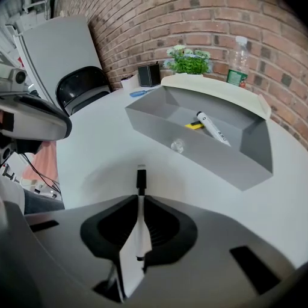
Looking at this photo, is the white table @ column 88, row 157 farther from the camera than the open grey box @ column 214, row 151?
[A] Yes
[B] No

A

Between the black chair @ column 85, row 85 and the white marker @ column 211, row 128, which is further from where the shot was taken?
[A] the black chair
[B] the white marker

A

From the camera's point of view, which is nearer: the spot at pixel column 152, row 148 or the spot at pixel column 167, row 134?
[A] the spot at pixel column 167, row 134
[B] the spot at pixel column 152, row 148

A

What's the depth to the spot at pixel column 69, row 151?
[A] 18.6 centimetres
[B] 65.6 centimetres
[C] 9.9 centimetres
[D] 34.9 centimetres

A

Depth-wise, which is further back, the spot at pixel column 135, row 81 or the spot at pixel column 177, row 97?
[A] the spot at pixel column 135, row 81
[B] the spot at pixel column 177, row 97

A

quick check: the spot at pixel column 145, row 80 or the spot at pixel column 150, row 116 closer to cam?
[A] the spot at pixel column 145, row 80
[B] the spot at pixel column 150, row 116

B

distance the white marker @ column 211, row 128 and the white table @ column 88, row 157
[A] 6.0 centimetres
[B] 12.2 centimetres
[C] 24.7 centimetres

C

